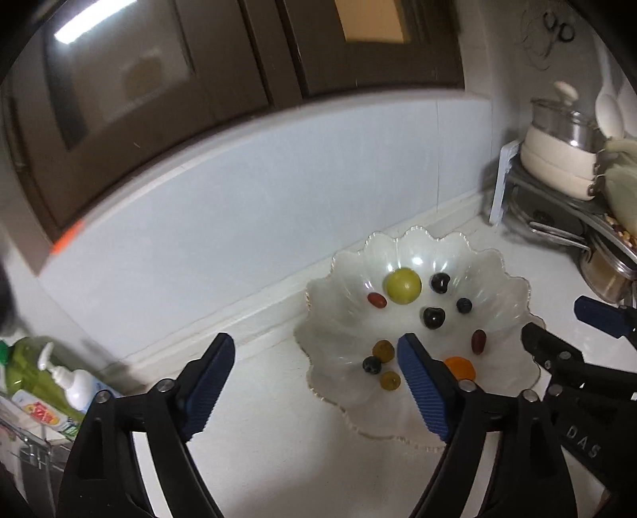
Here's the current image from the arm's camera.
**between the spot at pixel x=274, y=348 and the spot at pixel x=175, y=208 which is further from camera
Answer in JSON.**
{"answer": "spot at pixel x=274, y=348"}

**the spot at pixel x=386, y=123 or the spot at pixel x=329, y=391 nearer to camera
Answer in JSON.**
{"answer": "spot at pixel x=329, y=391"}

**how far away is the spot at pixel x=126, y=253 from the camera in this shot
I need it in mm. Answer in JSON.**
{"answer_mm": 209}

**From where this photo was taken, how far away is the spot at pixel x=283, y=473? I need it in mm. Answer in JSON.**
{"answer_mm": 198}

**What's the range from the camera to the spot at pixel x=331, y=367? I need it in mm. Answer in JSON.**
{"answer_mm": 250}

